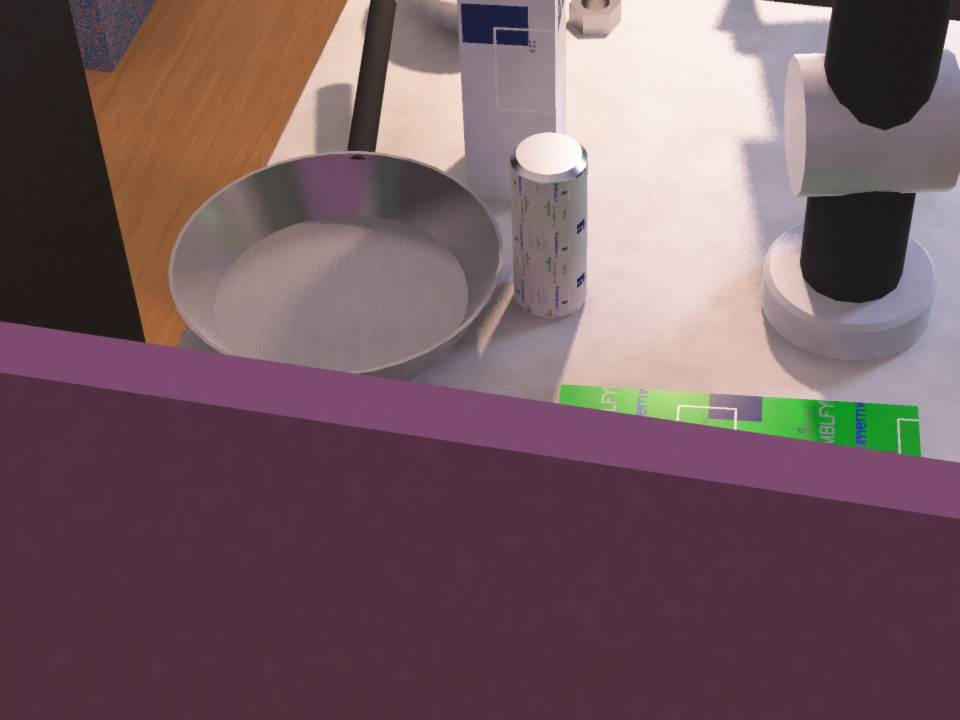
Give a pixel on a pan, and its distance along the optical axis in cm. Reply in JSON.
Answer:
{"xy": [340, 252], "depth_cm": 141.6}

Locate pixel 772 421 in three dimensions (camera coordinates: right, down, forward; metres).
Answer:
(0.195, 0.041, 1.259)

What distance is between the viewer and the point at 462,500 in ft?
1.773

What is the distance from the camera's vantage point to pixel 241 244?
141.9cm

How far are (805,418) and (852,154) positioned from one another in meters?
0.179

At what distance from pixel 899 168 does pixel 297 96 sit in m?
1.846

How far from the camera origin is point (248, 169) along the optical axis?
2.828 m

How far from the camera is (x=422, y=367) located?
1.314 meters

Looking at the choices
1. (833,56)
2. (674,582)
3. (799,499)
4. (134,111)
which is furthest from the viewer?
(134,111)

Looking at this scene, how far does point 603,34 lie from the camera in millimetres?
1606

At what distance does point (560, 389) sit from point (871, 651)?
74.7cm

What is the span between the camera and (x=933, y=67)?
1.177 m

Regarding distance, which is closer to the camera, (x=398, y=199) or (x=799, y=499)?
(x=799, y=499)

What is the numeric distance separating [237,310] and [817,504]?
912 millimetres

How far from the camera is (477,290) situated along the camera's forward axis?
1363 millimetres

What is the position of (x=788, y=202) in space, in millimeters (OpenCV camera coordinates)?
(236, -120, 1445)

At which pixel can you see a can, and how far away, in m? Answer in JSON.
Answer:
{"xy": [549, 224], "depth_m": 1.295}

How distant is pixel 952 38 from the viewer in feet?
5.200
